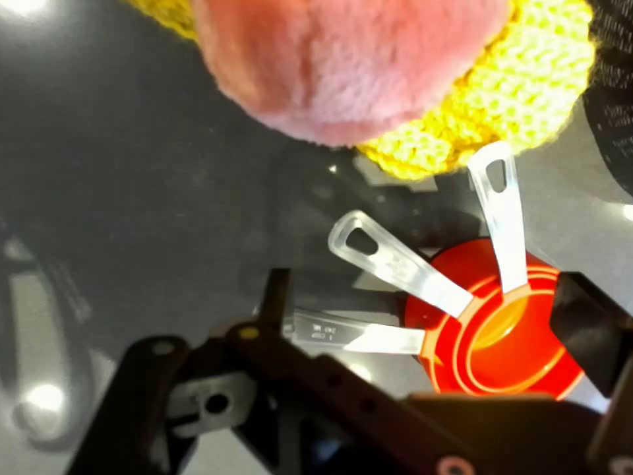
Give me the direct distance from the spot at pixel <180, 249> to the spot at pixel <95, 132>. Use cm. Round it. Reply in plain English. -> Straight-line distance, the spot at pixel <180, 249> to the spot at pixel <95, 132>: 7 cm.
Let me know the depth of the cloth seen at <534, 86>. Use cm. Round it. Use a full sentence. -> In camera coordinates, the cloth seen at <534, 86> has a depth of 18 cm.
Checking: how far is the spot at pixel <140, 210> from my camera right now? Use cm. Round it. Use a full sentence. -> The estimated depth of the spot at pixel <140, 210> from the camera is 24 cm.
Which one's further back, the spot at pixel <180, 249> or the spot at pixel <182, 365>? Use a full sentence. -> Between the spot at pixel <182, 365> and the spot at pixel <180, 249>, the one that lies farther from the camera is the spot at pixel <180, 249>.
Is the spot at pixel <541, 34> nearer the camera than the spot at pixel <157, 245>, or is it the reverse? Use a full sentence. -> The spot at pixel <541, 34> and the spot at pixel <157, 245> differ in depth, and the closer of them is the spot at pixel <541, 34>.
